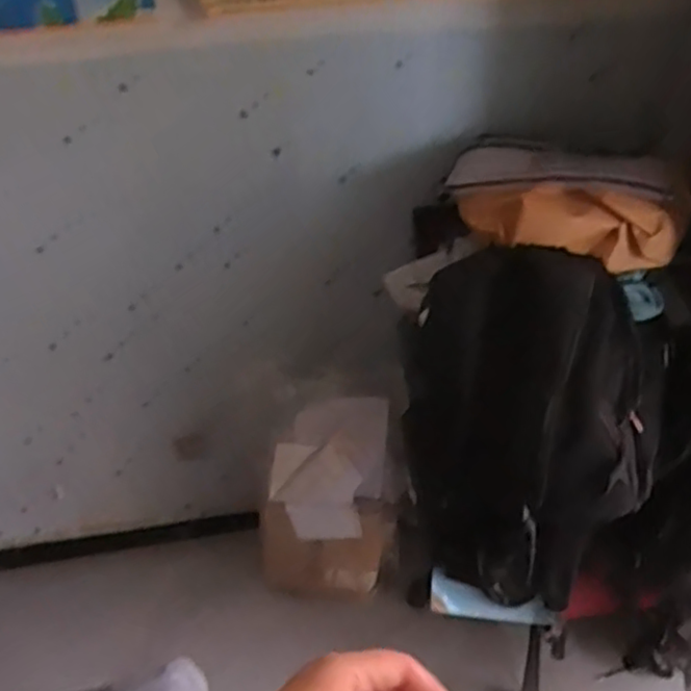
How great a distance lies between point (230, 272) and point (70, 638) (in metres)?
1.049

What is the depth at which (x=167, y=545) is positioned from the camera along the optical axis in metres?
1.955

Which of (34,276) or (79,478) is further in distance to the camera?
(79,478)

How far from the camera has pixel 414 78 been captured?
4.173ft

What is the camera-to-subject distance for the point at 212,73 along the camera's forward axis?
1249mm

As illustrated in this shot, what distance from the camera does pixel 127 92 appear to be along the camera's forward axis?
1.268 m

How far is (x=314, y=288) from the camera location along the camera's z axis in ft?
4.928

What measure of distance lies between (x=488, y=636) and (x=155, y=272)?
1.139 meters

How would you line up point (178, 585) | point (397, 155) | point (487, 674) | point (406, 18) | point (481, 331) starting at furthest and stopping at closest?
point (178, 585)
point (487, 674)
point (397, 155)
point (406, 18)
point (481, 331)

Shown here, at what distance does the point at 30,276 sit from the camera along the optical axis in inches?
56.64

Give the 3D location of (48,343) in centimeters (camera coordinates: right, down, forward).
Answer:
(-66.0, -0.3, 154.0)

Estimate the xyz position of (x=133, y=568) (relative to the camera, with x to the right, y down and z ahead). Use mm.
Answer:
(-581, 613, 1900)

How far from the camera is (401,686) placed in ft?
1.323

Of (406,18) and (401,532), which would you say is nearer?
(406,18)

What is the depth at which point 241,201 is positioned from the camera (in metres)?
1.387

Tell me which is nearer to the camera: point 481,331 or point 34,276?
point 481,331

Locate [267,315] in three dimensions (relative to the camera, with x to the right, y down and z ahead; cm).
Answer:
(-17.1, -6.5, 152.5)

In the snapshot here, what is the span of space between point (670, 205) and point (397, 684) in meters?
0.843

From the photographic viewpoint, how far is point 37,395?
63.66 inches

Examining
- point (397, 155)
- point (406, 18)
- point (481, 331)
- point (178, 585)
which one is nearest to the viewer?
point (481, 331)

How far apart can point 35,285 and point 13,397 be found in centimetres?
31.1

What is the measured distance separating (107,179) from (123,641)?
1.144m

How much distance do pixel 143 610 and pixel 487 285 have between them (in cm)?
130.7
